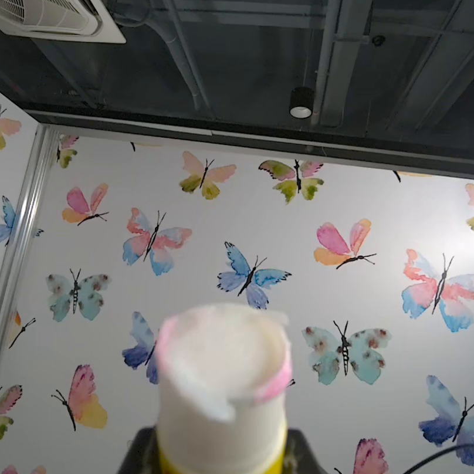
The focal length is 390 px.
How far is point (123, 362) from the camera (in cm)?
81.0
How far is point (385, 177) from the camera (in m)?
0.780
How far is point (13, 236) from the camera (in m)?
0.875
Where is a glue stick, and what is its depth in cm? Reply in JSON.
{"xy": [216, 411], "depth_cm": 6.5}
